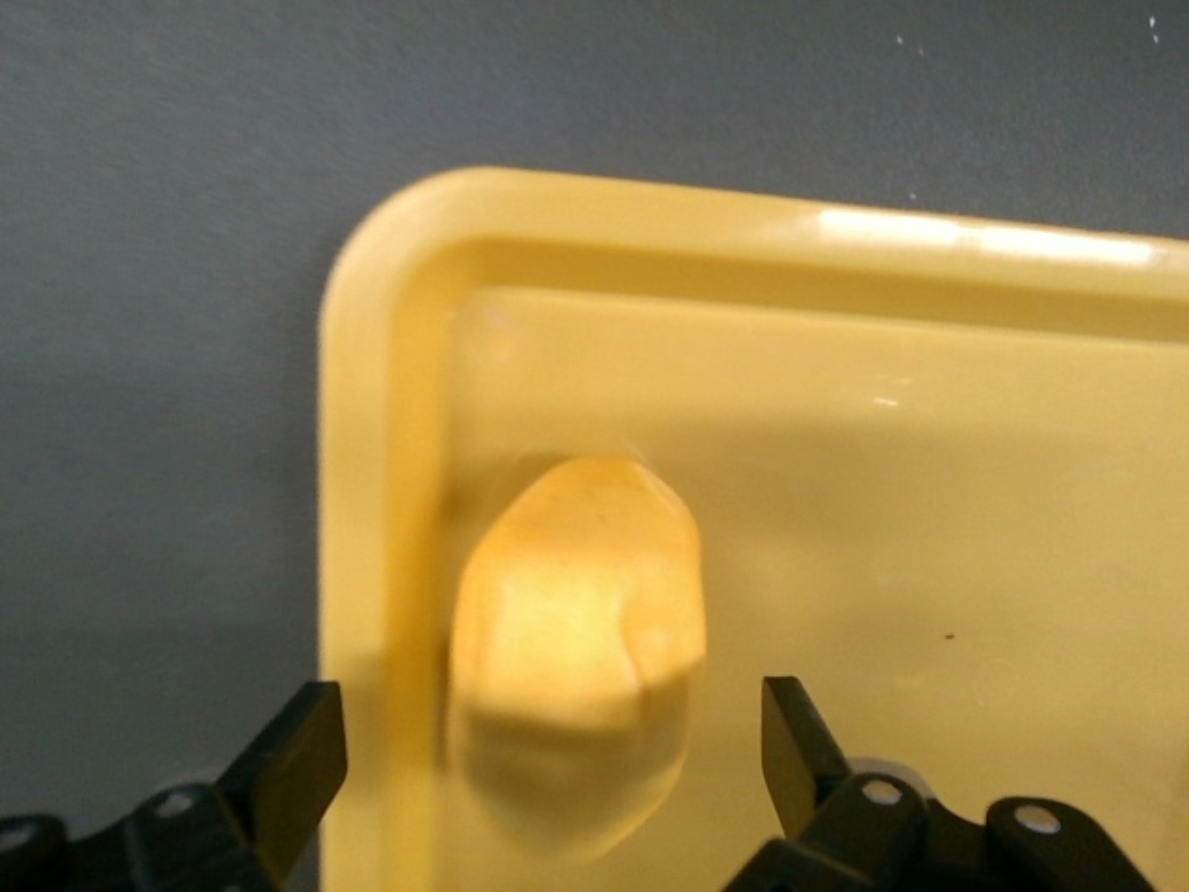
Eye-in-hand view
The longest visible dimension of the potato is 3.8 inches.
Edge to edge, the potato spans 2.4 inches.
The tray and the potato differ in depth, and the closer of them is the potato.
